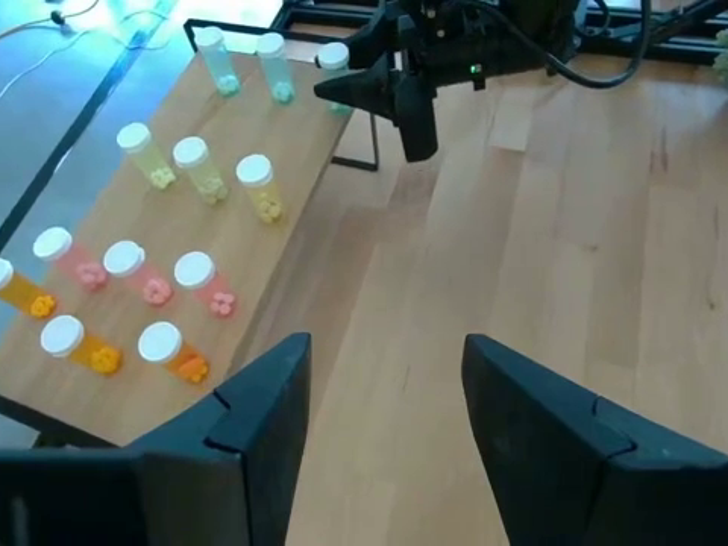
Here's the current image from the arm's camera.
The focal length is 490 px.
In this picture, how far from the camera is the spot at (160, 314)? Reply in plain English.
0.385 m.
In this picture, how far from the camera is the spot at (305, 323)? Reply in plain English.
0.532 m.
In this picture, how far from the camera is the spot at (78, 134)? Reply in plain English.
2.001 m.
In this picture, how far from the camera is the spot at (123, 378)? Reply in plain English.
0.361 m.
In this picture, how far from the camera is the spot at (314, 203)? Reply in plain English.
0.610 m.
In this picture, how far from the camera is the spot at (53, 55)? Reply in plain English.
2.292 m.
